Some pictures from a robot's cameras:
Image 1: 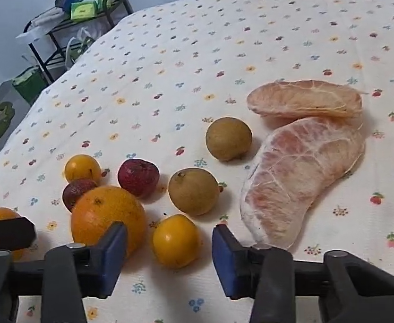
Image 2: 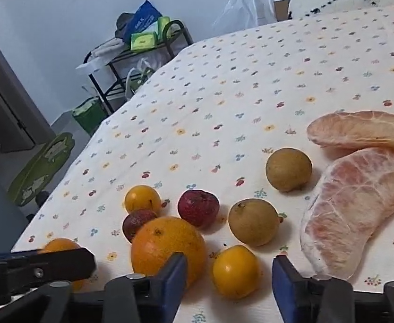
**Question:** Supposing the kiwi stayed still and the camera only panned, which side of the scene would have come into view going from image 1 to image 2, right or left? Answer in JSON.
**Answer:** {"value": "left"}

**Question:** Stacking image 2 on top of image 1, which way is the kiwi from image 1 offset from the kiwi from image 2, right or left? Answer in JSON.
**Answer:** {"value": "left"}

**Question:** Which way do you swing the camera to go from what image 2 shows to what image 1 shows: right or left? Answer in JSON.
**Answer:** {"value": "right"}

